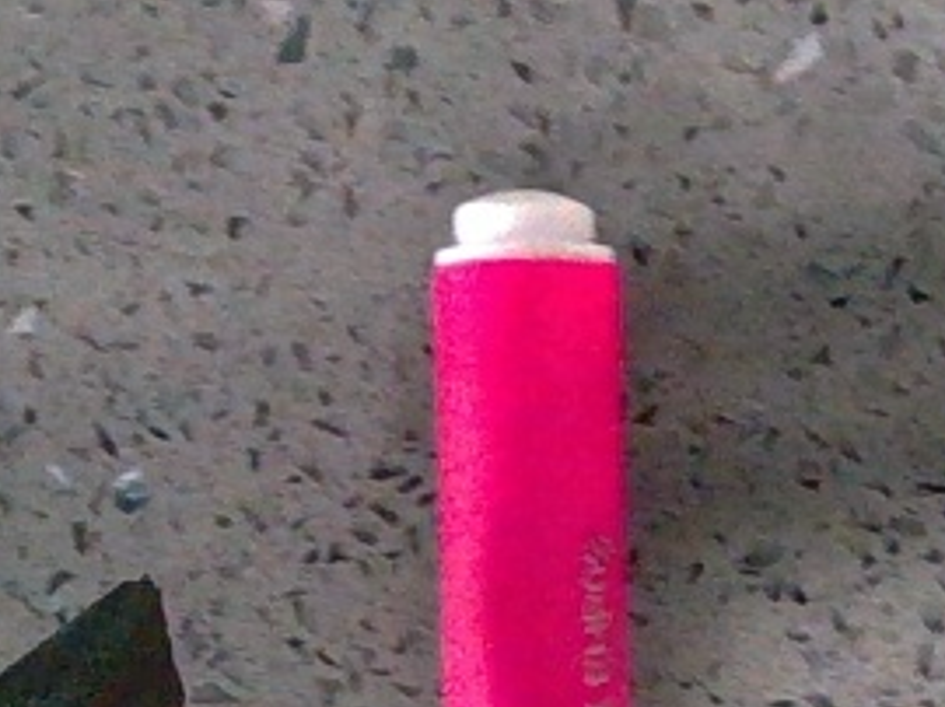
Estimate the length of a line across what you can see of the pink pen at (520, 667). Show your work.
Real size ≈ 1.5 cm
Edges: (441, 669), (627, 665)
Size in the image = √((627 - 441)² + (669 - 665)²) = 186 px
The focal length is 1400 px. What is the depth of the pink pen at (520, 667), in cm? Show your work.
Distance = focal length · real size / size in the image = 1400 · 1.5 / 186 = 11.3 cm
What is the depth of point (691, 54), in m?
0.120
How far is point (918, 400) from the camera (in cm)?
11.7
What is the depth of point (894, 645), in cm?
11.7
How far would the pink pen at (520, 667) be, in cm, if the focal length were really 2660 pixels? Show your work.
Distance = focal length · real size / size in the image = 2660 · 1.5 / 186 = 21.5 cm
